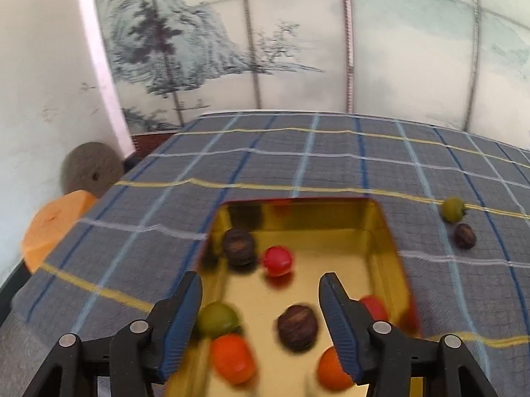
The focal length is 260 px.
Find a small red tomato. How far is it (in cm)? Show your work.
Position in the image: (277, 260)
Edges: (262, 261), (292, 261)
Span in pixels = 292 - 262 = 30 px
True span ≈ 3.0 cm
Depth = focal length * true span / span in pixels = 260 * 3.0 / 30 = 26.0 cm
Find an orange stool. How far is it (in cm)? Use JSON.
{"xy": [50, 224], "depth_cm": 65.8}
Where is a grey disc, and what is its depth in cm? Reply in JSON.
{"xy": [92, 166], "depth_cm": 134.4}
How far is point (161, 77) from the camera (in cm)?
125.1
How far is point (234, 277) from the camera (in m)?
0.262
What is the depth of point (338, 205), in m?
0.271
